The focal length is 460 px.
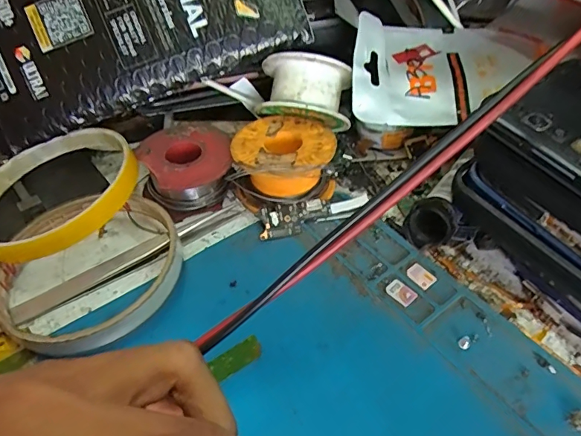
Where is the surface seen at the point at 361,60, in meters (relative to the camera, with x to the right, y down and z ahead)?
(0.038, -0.084, 0.248)

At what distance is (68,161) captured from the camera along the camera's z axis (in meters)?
0.265

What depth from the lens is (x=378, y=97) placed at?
0.241m

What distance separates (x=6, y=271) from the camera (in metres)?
0.210

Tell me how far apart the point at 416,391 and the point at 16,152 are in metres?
0.232

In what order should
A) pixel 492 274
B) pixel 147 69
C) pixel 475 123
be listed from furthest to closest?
pixel 147 69
pixel 492 274
pixel 475 123

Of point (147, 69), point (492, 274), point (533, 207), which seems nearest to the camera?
point (533, 207)

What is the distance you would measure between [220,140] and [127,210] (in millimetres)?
60

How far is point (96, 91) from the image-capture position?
242 mm

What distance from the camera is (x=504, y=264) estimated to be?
0.220 m

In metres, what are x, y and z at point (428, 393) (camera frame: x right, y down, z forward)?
(0.053, 0.067, 0.177)

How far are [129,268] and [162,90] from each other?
3.82 inches

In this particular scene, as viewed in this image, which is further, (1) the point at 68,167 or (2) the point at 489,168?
(1) the point at 68,167

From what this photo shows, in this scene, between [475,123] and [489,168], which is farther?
[489,168]

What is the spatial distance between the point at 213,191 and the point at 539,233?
5.94 inches

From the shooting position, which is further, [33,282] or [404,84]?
[404,84]

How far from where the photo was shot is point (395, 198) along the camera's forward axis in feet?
0.525

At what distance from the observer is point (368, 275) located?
0.215m

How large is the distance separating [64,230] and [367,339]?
0.443ft

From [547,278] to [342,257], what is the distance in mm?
89

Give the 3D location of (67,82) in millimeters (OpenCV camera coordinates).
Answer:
(-115, -70, 239)

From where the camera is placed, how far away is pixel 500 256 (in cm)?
22.3

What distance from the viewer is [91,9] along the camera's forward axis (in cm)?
23.4
